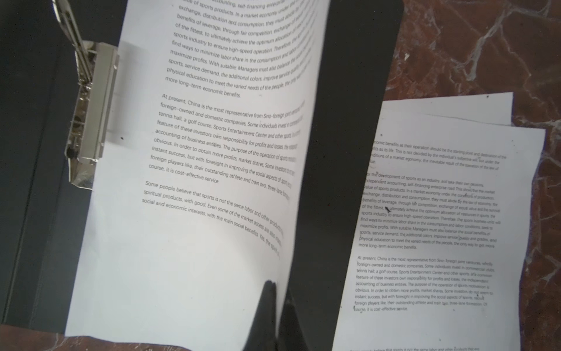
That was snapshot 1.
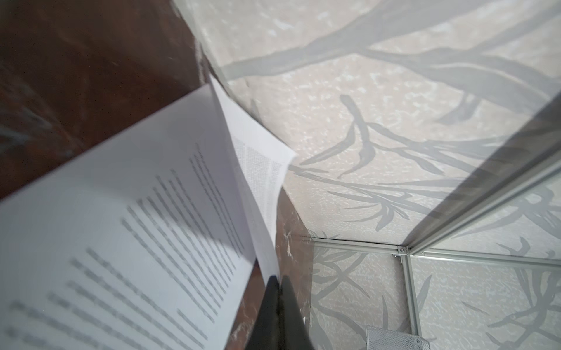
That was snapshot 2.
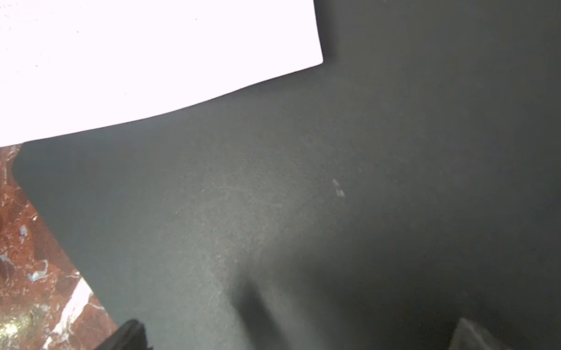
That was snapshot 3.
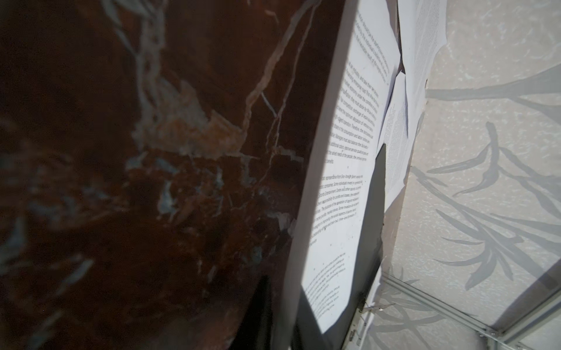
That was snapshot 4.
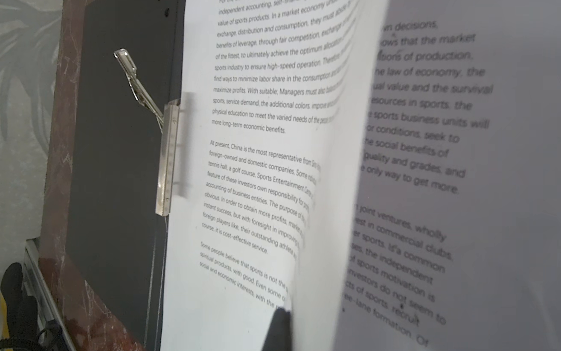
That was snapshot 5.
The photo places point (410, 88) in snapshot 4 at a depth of 302 millimeters.
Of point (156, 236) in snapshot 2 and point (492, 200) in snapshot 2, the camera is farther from point (492, 200) in snapshot 2.
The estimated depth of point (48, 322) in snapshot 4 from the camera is 45 millimeters.
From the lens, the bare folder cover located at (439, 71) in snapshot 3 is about 98 millimeters away.
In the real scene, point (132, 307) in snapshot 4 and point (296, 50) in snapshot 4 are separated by 107 millimeters, point to point.
